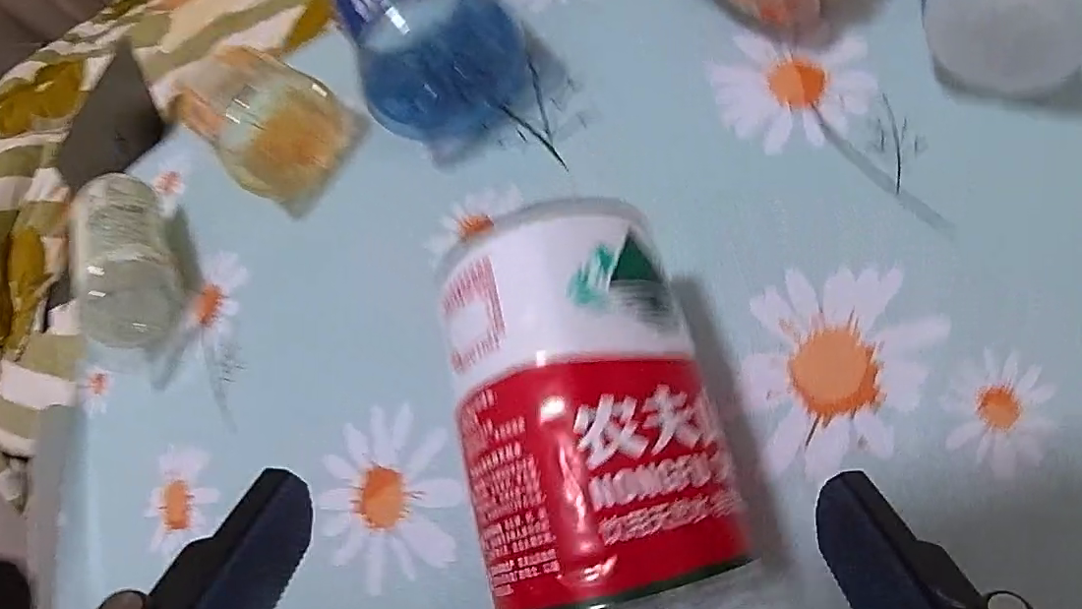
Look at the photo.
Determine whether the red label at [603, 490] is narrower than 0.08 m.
yes
